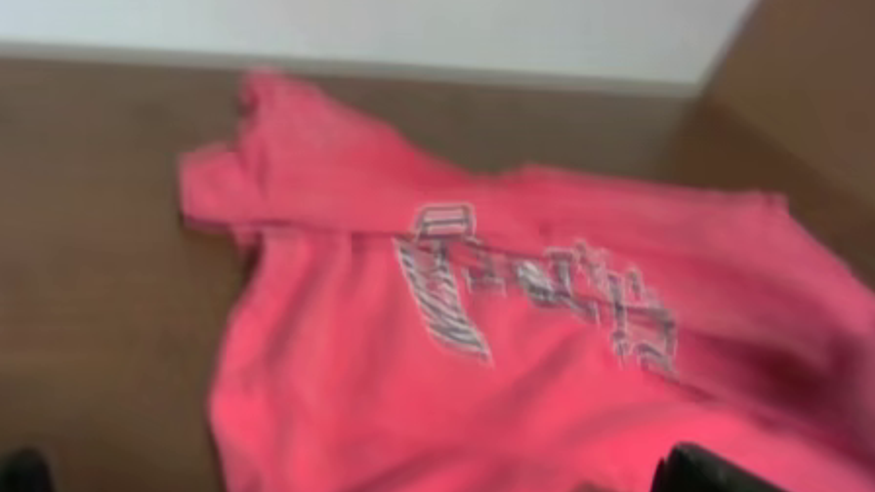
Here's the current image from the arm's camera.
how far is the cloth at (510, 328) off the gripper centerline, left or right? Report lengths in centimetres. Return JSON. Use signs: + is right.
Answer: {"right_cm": 10.5}
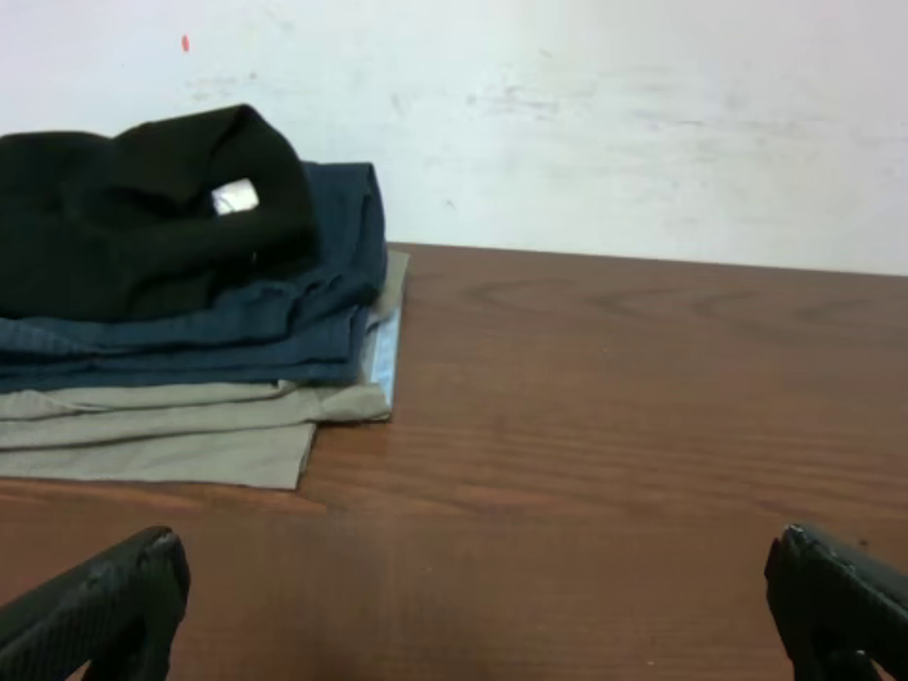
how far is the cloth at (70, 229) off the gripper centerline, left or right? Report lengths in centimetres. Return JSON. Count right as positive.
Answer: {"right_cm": -24.5}
